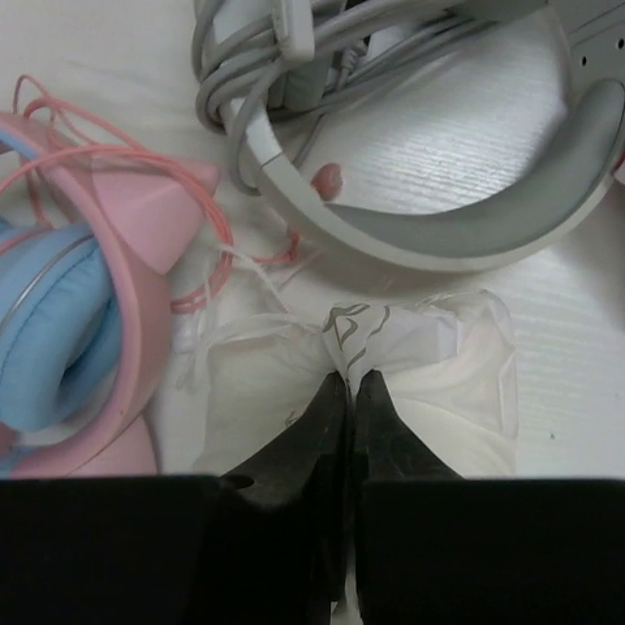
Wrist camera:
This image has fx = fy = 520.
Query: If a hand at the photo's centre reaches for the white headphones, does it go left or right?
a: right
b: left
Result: a
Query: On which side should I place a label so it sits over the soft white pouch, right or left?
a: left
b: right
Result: b
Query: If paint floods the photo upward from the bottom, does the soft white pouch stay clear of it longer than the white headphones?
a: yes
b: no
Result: b
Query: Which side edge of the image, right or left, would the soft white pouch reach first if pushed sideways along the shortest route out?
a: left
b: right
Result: b
